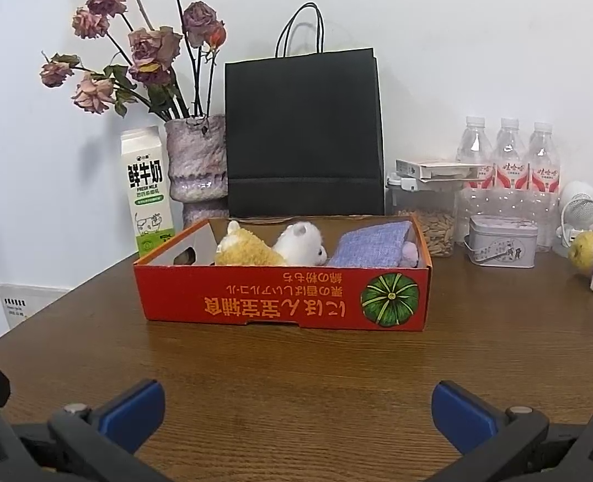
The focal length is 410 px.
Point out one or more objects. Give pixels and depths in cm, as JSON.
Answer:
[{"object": "white plush toy", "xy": [304, 242], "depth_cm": 48.2}, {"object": "red cardboard box", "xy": [276, 303], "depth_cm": 42.5}, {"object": "tin", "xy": [502, 242], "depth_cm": 56.2}, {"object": "pear", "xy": [585, 244], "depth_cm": 49.3}, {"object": "yellow plush toy", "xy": [240, 248], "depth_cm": 43.7}, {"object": "purple cloth", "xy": [369, 244], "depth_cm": 47.1}]

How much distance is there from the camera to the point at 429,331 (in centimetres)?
40.6

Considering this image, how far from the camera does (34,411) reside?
0.298m

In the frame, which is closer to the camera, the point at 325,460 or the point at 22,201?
the point at 325,460

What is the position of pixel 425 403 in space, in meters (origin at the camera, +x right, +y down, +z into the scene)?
(0.103, 0.128, 0.297)

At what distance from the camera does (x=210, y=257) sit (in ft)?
2.094

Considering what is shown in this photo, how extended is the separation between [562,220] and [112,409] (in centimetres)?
69.2

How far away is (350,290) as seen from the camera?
40.4cm

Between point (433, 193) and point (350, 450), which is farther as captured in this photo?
point (433, 193)

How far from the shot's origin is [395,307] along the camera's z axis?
40.1cm

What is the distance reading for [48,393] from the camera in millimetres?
324

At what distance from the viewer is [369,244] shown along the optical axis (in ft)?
1.547

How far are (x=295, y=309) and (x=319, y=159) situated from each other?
0.292m

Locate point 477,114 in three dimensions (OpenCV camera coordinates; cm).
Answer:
(31.4, -22.9, 64.6)

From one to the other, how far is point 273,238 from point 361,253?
21.5cm

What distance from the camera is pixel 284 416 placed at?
0.295 meters

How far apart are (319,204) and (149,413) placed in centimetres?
56.1
